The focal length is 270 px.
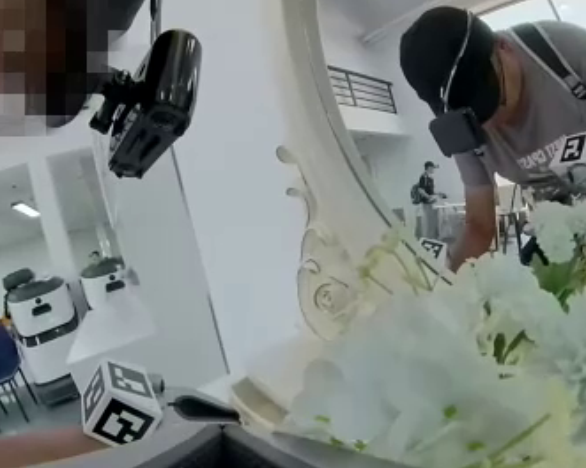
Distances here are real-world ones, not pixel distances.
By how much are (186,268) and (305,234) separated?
0.750 metres

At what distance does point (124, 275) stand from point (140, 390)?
2.170 m

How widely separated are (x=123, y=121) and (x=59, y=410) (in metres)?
2.536

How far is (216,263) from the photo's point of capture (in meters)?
0.893

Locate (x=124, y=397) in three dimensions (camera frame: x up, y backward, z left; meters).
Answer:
(-0.150, -0.185, 0.152)

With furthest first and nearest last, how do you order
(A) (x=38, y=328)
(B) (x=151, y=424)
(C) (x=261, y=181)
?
1. (A) (x=38, y=328)
2. (C) (x=261, y=181)
3. (B) (x=151, y=424)

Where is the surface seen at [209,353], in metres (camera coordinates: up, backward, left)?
(-0.520, -1.048, 0.351)

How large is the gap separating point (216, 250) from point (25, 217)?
4391mm

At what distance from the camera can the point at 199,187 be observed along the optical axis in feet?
2.753

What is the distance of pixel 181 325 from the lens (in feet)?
3.199

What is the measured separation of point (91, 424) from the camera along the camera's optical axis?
0.166 m

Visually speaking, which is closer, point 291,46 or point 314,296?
point 291,46

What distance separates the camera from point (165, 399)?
10.22 inches

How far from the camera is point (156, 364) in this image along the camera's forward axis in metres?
0.893

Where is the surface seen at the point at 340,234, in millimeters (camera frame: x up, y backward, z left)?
(-1, -353, -61)

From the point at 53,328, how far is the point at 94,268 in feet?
2.122

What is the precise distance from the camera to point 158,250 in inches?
36.92

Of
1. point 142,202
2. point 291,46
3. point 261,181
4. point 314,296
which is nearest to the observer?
point 291,46

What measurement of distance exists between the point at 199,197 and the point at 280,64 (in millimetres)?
605

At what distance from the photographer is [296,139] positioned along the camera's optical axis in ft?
1.213

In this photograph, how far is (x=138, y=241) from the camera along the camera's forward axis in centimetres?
89.4

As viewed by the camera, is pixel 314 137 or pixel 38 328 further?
pixel 38 328

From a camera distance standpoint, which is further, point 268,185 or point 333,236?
point 268,185
